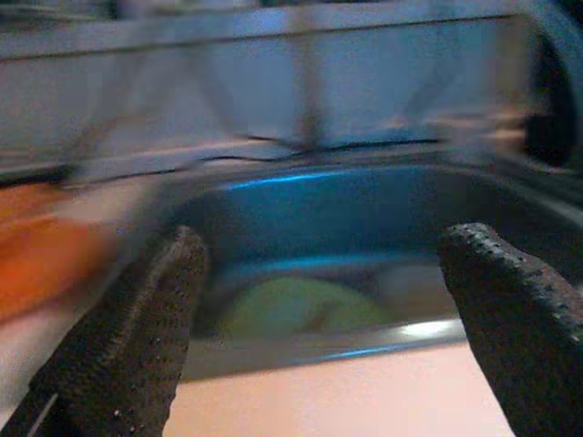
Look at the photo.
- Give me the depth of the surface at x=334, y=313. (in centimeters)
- The camera is 51.3 cm from the surface at x=334, y=313.
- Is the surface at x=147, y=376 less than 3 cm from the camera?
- No
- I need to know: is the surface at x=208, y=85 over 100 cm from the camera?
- No
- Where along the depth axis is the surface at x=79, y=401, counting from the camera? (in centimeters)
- I'd estimate 5.3 cm.
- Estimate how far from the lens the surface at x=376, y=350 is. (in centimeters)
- About 24.1 cm from the camera.
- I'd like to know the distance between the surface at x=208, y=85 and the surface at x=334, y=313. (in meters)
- 0.399 m or so.
